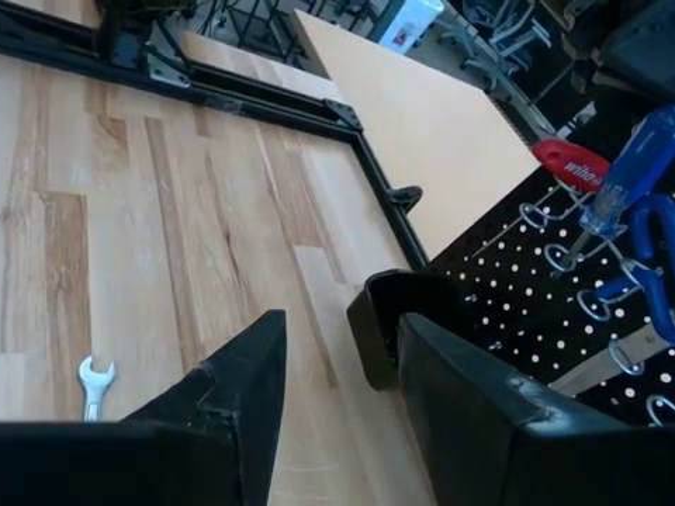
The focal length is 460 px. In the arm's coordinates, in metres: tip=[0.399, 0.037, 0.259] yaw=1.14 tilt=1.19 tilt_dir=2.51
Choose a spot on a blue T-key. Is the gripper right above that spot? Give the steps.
Blue T-key: at (672, 267)
Spot straight below the gripper: below the picture
Gap right in the picture ≈ 0.258 m
Gap up in the picture ≈ 0.134 m
Picture right, in the arm's axes = (cos(yaw), sin(yaw)) = (cos(1.14), sin(1.14)) = (0.418, 0.909)
Picture up, in the arm's axes = (-sin(yaw), cos(yaw)) = (-0.909, 0.418)
Move = gap right × picture right + gap up × picture up = 0.258 × (0.418, 0.909) + 0.134 × (-0.909, 0.418) = (-0.014, 0.291) m
Goal = tip + move = (0.399, 0.037) + (-0.014, 0.291) = (0.385, 0.328) m
Length of the move = √((-0.014)² + 0.291²) = 0.291 m
Lined up (within 0.02 m)? 0.291 ≥ 0.02, so no
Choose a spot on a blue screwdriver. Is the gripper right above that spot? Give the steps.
Blue screwdriver: at (639, 158)
Spot straight below the gripper: below the picture
Gap right in the picture ≈ 0.210 m
Gap up in the picture ≈ 0.178 m
Picture right, in the arm's axes = (cos(yaw), sin(yaw)) = (cos(1.14), sin(1.14)) = (0.418, 0.909)
Picture up, in the arm's axes = (-sin(yaw), cos(yaw)) = (-0.909, 0.418)
Move = gap right × picture right + gap up × picture up = 0.210 × (0.418, 0.909) + 0.178 × (-0.909, 0.418) = (-0.074, 0.265) m
Goal = tip + move = (0.399, 0.037) + (-0.074, 0.265) = (0.325, 0.302) m
Length of the move = √((-0.074)² + 0.265²) = 0.275 m
Lined up (within 0.02 m)? 0.275 ≥ 0.02, so no
